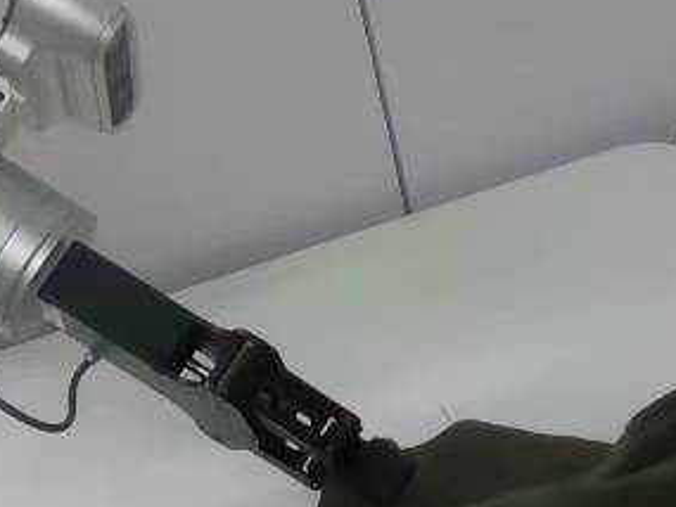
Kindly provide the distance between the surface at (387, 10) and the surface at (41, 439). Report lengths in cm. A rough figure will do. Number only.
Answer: 33
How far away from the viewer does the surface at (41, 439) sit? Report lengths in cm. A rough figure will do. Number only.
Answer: 71
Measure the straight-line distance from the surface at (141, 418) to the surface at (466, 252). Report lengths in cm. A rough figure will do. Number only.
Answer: 21
